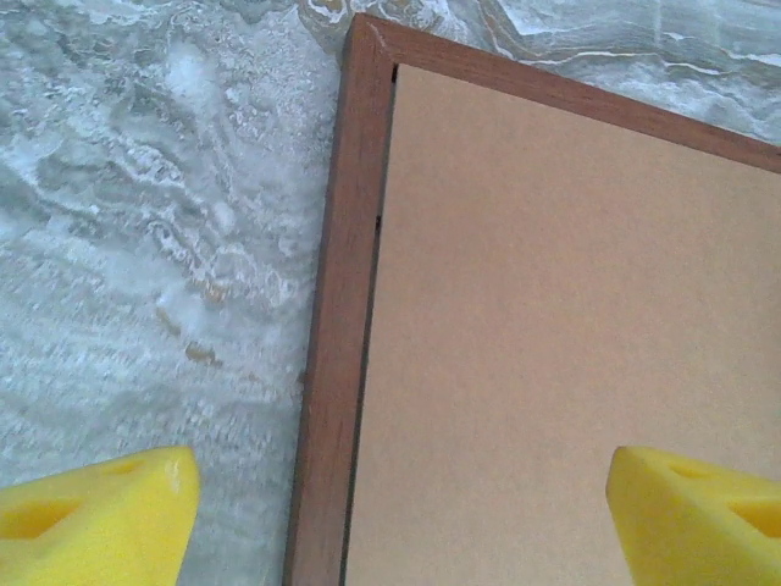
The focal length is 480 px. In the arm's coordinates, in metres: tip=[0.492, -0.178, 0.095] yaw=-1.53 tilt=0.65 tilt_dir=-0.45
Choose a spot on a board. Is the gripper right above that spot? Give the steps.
Board: at (549, 293)
Where the gripper would land: (338, 428)
Gap right in the image ≈ 0.082 m
Gap up in the image ≈ 0.045 m
Image right, in the arm's axes = (cos(yaw), sin(yaw)) = (cos(-1.53), sin(-1.53)) = (0.041, -0.999)
Image up, in the arm's axes = (-sin(yaw), cos(yaw)) = (0.999, 0.041)
Move = gap right * image right + gap up * image up = 0.082 * (0.041, -0.999) + 0.045 * (0.999, 0.041) = (0.048, -0.080) m
New position = tip + move = (0.492, -0.178) + (0.048, -0.080) = (0.540, -0.258) m
Distance to move = sqrt(0.048^2 + (-0.080)^2) = 0.093 m
Lined up (within 0.02 m)? 0.093 >= 0.02, so no
